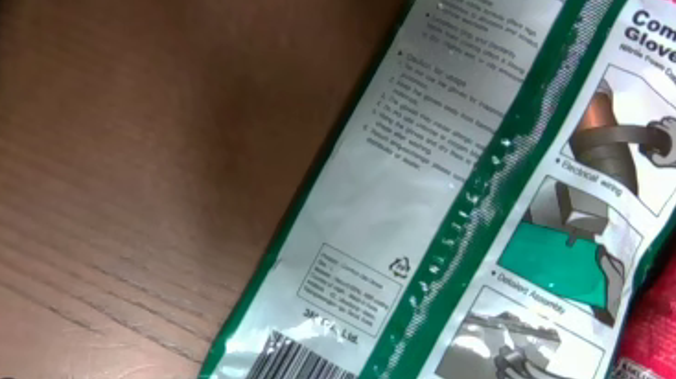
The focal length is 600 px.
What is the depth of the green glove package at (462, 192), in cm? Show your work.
Actual size ≈ 13.0 cm
Edges: (339, 127), (639, 285)
Apparent size = √((639 − 339)² + (285 − 127)²) = 339 px
Depth = focal length × actual size ÷ apparent size = 600 × 13.0 ÷ 339 = 23.0 cm
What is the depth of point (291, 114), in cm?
24.0
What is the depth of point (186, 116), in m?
0.239
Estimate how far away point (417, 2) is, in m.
0.236
